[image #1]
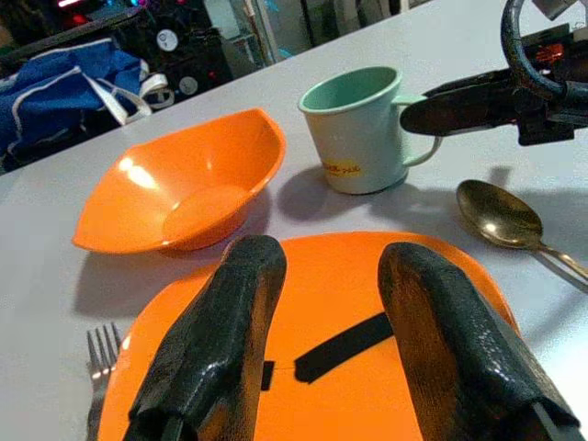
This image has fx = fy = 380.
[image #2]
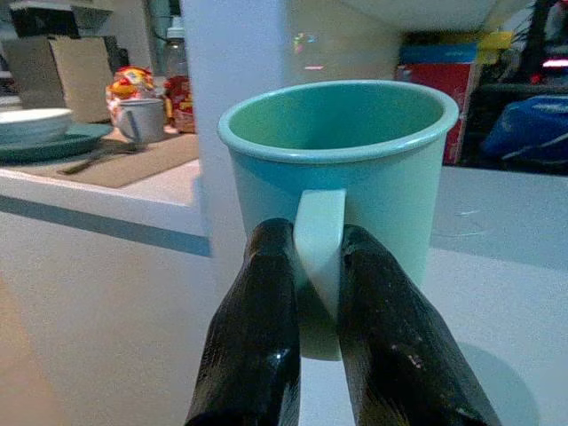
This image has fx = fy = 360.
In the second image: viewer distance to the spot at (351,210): 106 millimetres.
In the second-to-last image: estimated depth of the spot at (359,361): 198 millimetres.
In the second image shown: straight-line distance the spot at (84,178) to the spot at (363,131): 450 millimetres.
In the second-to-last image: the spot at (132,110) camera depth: 688 millimetres.
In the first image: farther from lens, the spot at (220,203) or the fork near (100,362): The spot at (220,203).
